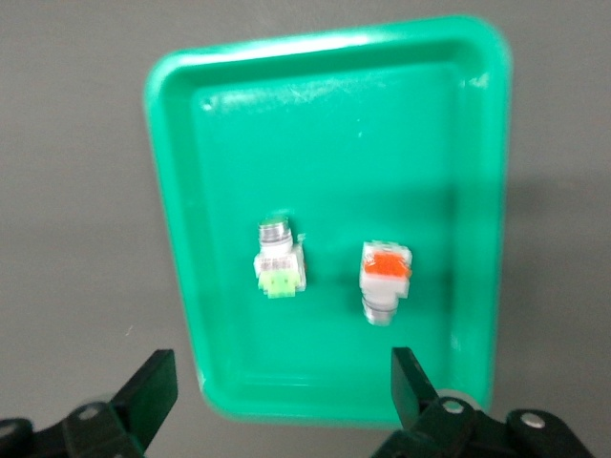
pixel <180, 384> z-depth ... 400 millimeters
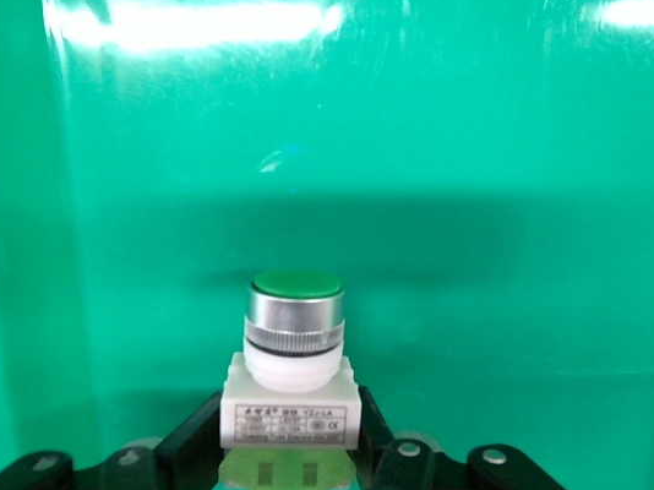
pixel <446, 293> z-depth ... 159 millimeters
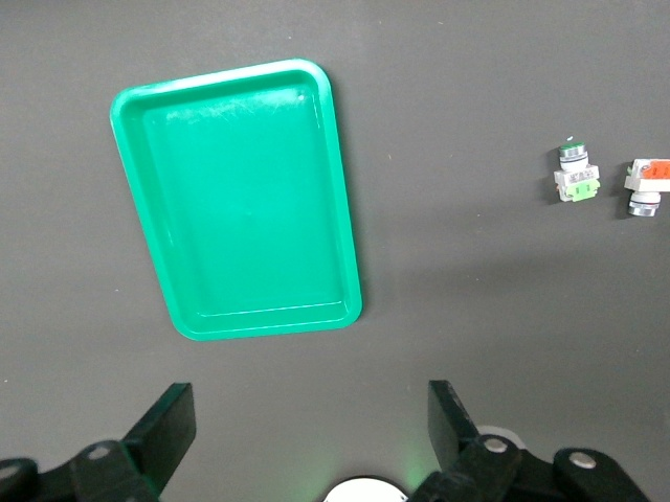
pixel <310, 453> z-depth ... 651 millimeters
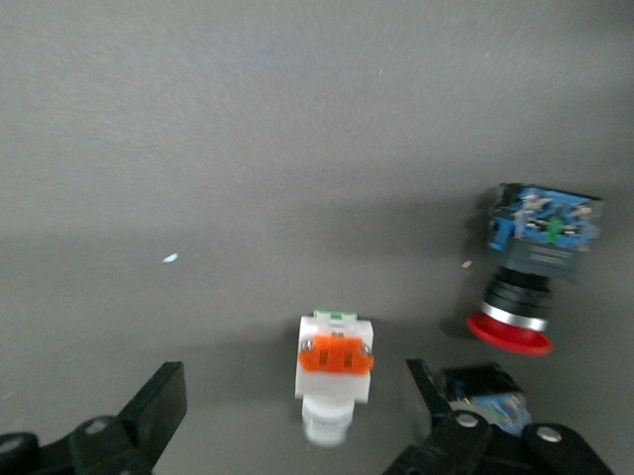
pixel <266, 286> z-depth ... 204 millimeters
